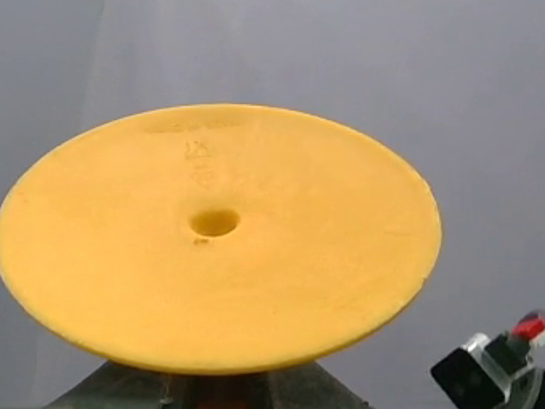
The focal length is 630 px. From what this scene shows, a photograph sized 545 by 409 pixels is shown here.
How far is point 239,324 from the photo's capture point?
8.9 centimetres

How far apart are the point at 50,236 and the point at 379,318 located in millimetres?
54

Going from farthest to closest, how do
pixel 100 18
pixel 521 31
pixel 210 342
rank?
pixel 100 18 → pixel 521 31 → pixel 210 342

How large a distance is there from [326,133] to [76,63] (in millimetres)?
831

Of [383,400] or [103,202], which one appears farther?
[383,400]

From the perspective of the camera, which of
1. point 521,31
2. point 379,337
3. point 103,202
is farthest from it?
point 379,337

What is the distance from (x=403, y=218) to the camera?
105 millimetres

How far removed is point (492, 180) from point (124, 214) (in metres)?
0.586

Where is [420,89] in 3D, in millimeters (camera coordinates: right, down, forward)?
(153, -119, 667)

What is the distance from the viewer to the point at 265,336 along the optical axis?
0.286 ft

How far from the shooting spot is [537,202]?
0.623 meters

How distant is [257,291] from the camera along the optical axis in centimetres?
9.5

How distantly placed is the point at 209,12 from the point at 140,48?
0.118 metres

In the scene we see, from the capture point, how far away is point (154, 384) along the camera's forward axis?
88mm

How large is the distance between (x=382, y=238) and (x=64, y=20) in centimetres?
84.6

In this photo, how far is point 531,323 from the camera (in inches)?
15.56

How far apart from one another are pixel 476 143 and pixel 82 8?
0.562 m

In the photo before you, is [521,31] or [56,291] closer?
[56,291]

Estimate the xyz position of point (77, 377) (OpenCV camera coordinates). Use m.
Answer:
(-0.289, 0.257, 0.907)

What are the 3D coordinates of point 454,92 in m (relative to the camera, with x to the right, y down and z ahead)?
(0.183, -0.113, 0.652)

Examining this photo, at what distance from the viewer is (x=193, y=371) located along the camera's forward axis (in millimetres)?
83

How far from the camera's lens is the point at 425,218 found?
0.105 meters

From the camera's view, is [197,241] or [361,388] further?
[361,388]
